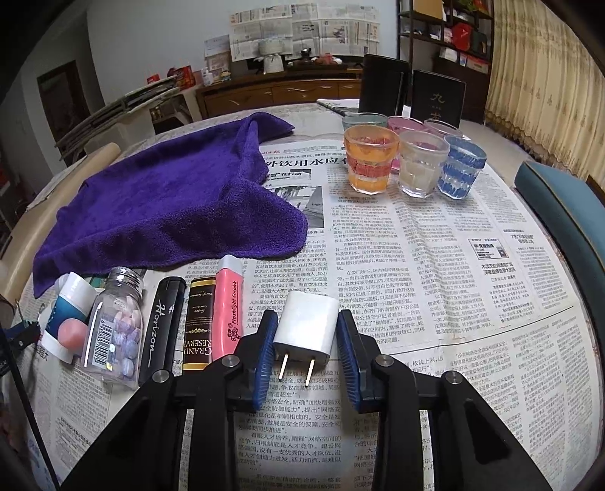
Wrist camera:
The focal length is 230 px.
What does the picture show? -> A black gripper is at a white charger plug on a newspaper-covered table, with a purple towel, small bottles and tubes, and a group of colored glasses nearby.
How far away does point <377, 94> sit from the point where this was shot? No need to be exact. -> 27 centimeters
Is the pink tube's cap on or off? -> The pink tube's cap is on.
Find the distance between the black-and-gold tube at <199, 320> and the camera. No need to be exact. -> 12 centimeters
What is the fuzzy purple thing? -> It is a purple towel or cloth.
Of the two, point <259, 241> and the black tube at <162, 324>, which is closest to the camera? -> the black tube at <162, 324>
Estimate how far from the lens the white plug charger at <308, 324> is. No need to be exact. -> 10 centimeters
